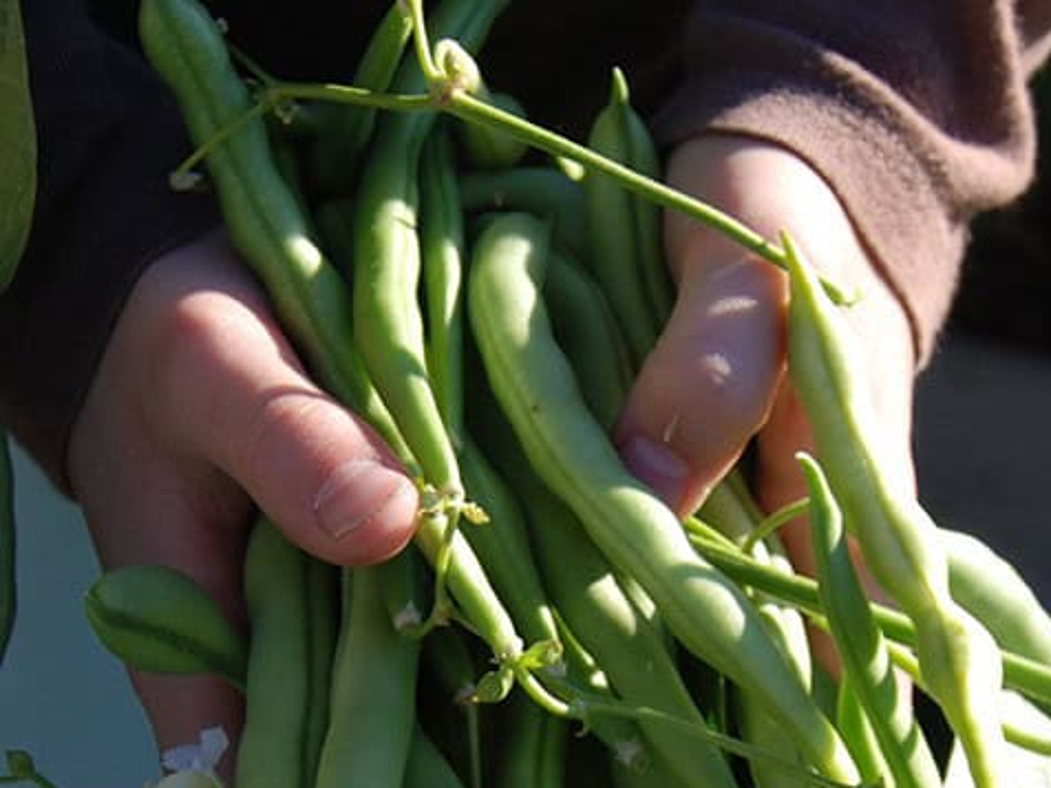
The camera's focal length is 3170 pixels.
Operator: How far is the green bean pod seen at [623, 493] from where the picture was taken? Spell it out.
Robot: Fifty-four centimetres.
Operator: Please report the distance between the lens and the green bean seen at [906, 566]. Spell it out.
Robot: Fifty-two centimetres.
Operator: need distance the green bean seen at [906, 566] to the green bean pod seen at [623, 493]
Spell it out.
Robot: Five centimetres.
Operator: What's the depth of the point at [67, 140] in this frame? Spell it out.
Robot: Sixty-one centimetres.
